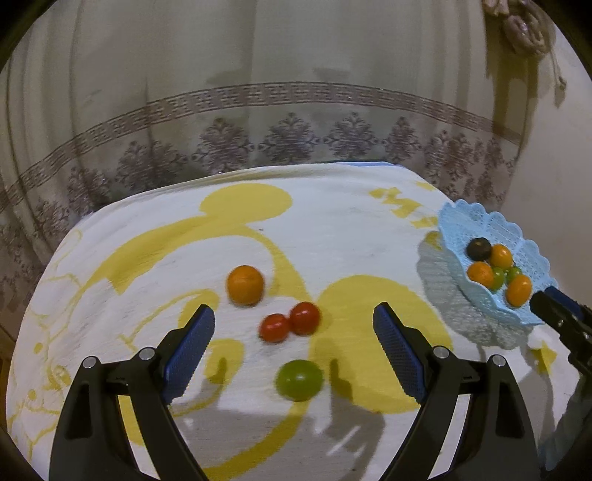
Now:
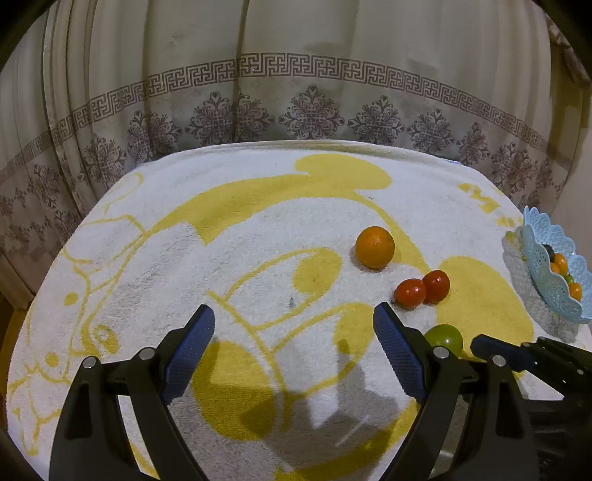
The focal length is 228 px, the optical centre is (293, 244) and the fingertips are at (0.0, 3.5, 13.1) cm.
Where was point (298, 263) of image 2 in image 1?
[184, 306]
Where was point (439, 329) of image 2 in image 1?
[292, 365]
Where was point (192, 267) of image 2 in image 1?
[110, 316]
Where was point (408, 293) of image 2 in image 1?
[270, 328]
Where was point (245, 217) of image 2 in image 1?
[148, 267]
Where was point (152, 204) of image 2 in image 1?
[85, 261]
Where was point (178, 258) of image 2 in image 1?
[101, 310]
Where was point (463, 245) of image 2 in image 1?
[360, 262]
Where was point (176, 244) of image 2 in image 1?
[100, 297]
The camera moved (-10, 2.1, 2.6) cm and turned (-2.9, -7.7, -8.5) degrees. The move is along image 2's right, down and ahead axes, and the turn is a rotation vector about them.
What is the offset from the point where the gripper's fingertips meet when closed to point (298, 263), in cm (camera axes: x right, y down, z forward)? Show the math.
Same point in image 1: (184, 306)
Lens distortion: too large to triangulate
Depth by eye ≈ 20.8 cm
Right of the camera = (x − centre x) × depth / focal length = (298 − 293) × 20.8 / 228 = 0.5 cm
Down from the camera = (y − centre y) × depth / focal length = (263 − 244) × 20.8 / 228 = 1.7 cm
From the fingertips = (right, down, depth) − fingertips = (0.5, 1.7, 20.8) − (0.0, 3.5, 13.1) = (0.5, -1.8, 7.7) cm
Between the fingers? no
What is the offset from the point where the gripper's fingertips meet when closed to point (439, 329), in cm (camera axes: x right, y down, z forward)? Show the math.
Same point in image 1: (292, 365)
Lens distortion: too large to triangulate
Depth by eye ≈ 13.0 cm
Right of the camera ≈ 10.5 cm
Down from the camera ≈ 6.1 cm
From the fingertips = (right, down, depth) − fingertips = (10.5, 6.1, 13.0) − (0.0, 3.5, 13.1) = (10.5, 2.6, -0.1) cm
Between the fingers? no
